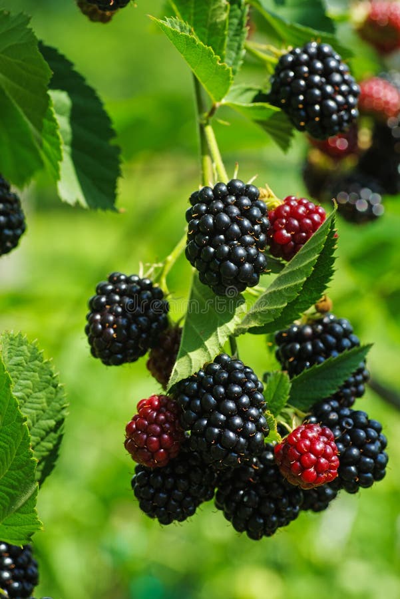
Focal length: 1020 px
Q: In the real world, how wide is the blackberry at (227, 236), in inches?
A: Around 0.8 inches, I'd say.
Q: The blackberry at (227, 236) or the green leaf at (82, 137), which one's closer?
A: Pretty sure it's the blackberry.
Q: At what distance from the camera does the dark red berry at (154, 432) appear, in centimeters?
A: It's 24.9 centimeters away.
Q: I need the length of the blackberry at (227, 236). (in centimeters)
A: 2.7 centimeters or so.
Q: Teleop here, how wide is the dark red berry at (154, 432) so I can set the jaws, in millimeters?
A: I'd estimate 15 millimeters.
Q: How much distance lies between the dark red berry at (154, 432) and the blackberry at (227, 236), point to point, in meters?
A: My estimate is 0.051 meters.
